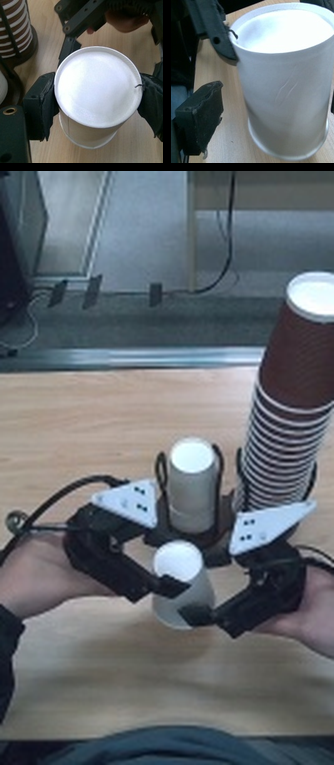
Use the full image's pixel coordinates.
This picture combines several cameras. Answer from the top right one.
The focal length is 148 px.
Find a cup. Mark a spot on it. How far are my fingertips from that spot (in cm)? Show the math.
Where the fingertips would meet: at (276, 92), depth ≈ 11.2 cm
Cup: at (288, 77), depth ≈ 7.0 cm
Ahead = object depth − fingertip depth = 7.0 − 11.2 = -4.2 cm
Right of the fingertips ≈ 0.2 cm
Down from the fingertips ≈ -1.0 cm
Straight-line distance = √(ahead² + right² + down²) = √((-4.2)² + 0.2² + (-1.0)²) = 4.3 cm
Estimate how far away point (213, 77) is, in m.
0.281
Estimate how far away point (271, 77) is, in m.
0.071
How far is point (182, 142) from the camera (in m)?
0.064
